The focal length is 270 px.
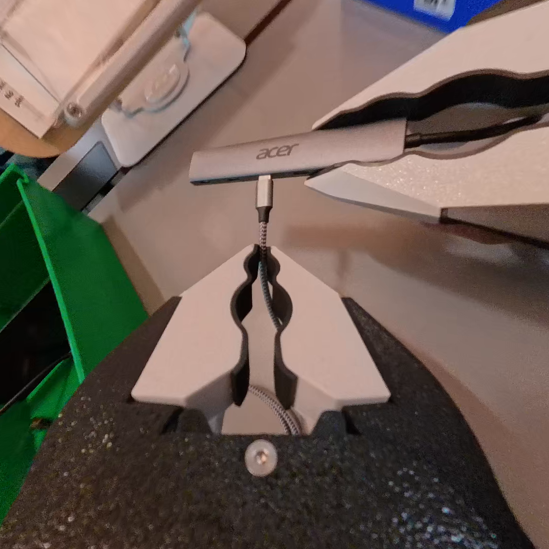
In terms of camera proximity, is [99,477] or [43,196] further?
[43,196]

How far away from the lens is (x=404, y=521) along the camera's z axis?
43mm

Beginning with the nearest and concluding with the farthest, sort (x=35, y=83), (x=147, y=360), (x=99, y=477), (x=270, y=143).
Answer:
(x=99, y=477)
(x=147, y=360)
(x=270, y=143)
(x=35, y=83)

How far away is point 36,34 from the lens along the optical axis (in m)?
0.214

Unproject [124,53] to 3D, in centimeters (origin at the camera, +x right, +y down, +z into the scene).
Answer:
(-13.4, -19.6, 22.9)

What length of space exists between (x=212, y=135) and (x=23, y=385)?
35.6cm

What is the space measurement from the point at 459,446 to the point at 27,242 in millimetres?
432

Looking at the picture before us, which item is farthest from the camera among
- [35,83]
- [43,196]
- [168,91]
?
[168,91]

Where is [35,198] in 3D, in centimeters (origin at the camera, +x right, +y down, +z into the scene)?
(-23.1, -7.4, 24.5)

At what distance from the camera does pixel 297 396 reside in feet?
0.232

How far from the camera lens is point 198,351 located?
0.075 m

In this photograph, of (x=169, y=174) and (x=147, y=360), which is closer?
(x=147, y=360)

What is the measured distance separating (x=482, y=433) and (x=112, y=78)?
38.9 centimetres

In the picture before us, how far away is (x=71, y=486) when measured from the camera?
0.153 ft

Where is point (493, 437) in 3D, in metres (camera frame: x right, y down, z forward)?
(0.126, 0.094, 0.160)

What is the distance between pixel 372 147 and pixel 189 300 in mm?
102

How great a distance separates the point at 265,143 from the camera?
0.472ft

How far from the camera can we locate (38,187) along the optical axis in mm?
269

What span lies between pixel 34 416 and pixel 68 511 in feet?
1.187

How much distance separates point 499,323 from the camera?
175mm

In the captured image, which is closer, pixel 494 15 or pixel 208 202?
pixel 494 15

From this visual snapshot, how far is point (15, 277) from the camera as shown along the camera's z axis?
1.074 feet

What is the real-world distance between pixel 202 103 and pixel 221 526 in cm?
41.0
